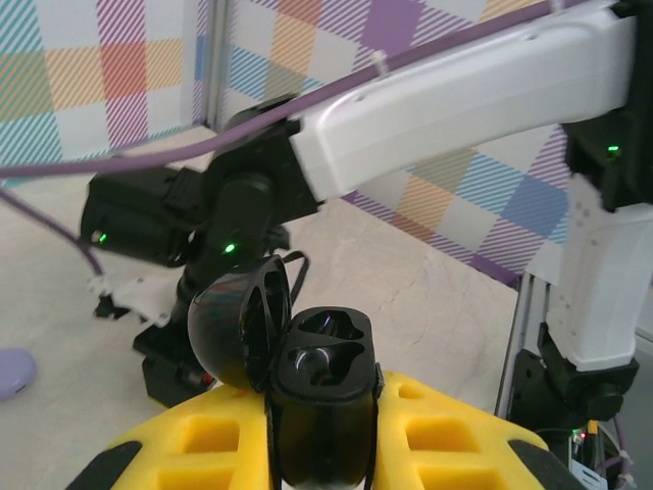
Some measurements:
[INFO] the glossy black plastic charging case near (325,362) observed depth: 0.083 m
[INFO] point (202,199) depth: 0.251 m
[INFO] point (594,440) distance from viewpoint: 0.481 m
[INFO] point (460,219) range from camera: 0.757 m
